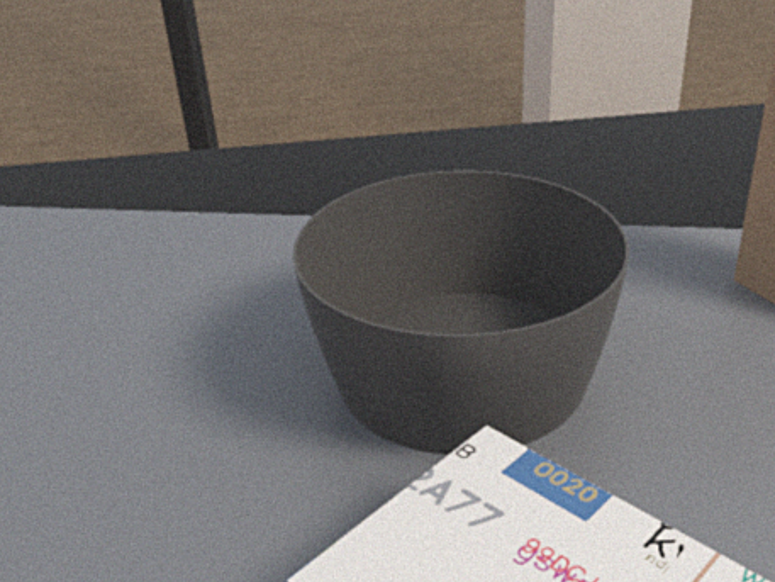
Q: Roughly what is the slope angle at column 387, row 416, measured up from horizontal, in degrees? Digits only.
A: 77
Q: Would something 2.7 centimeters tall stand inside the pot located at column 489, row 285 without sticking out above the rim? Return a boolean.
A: True
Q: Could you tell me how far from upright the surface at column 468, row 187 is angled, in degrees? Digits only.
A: 6
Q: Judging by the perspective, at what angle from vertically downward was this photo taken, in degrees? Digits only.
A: 58
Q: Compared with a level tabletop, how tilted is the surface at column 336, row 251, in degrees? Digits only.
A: 80
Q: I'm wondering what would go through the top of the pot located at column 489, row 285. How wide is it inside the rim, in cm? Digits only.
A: 12.0
